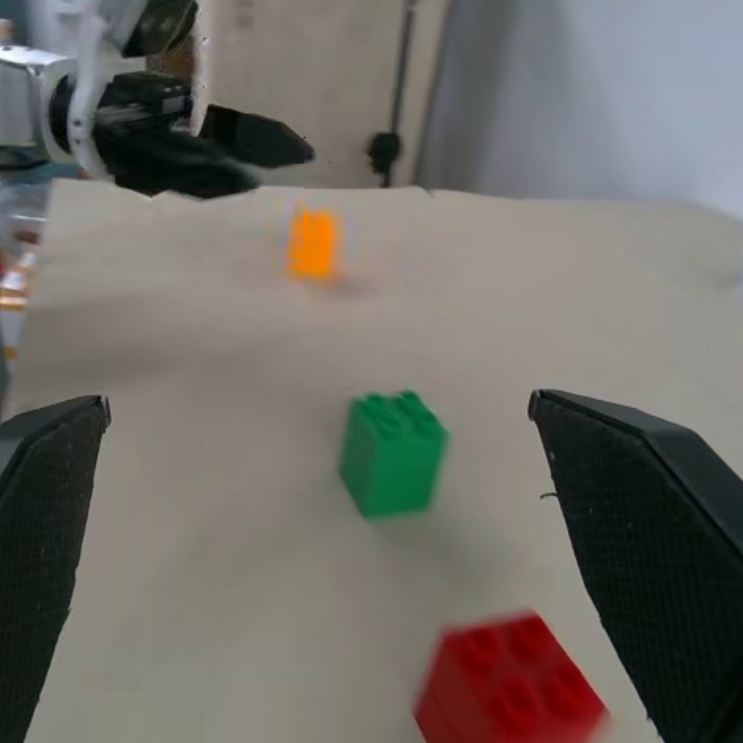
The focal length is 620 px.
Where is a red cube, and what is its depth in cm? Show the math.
Location: (509, 680)
Endpoints: (425, 678), (584, 678)
Size in the image = 584 - 425 = 159 px
True size ≈ 4.1 cm
Distance = focal length × true size / size in the image = 620 × 4.1 / 159 = 16.0 cm
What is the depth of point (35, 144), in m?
0.345
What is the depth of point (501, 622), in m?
0.162
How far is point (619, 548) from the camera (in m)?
0.078
